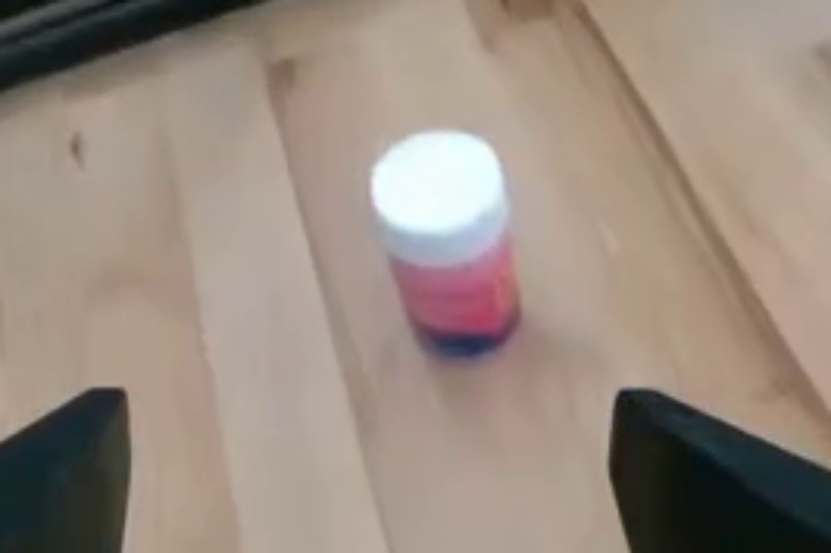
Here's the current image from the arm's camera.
**Question:** Camera-to-white cap range?
(A) 15.0 cm (B) 3.9 cm (C) 7.7 cm (D) 29.3 cm
**Answer:** D

**Question:** Give me the width of the white cap, please.
(A) 2.1 cm (B) 3.7 cm (C) 6.5 cm (D) 11.5 cm
**Answer:** B

